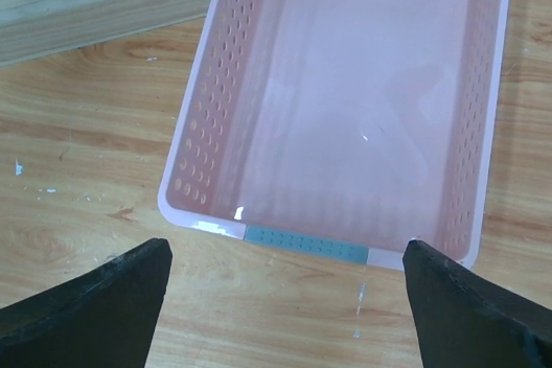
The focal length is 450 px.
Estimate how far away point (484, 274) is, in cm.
34.6
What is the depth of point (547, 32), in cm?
38.5
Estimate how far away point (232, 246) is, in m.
0.374
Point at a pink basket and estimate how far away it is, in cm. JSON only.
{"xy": [328, 163], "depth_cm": 37.8}
